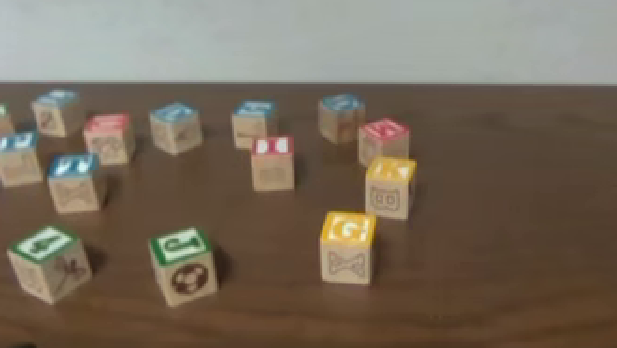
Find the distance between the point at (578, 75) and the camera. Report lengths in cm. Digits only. 59
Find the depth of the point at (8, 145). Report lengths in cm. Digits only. 47
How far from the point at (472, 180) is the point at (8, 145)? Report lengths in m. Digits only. 0.35
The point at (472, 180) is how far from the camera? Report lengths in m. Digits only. 0.45
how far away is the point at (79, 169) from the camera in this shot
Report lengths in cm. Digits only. 43
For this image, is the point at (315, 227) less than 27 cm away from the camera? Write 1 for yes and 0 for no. 0
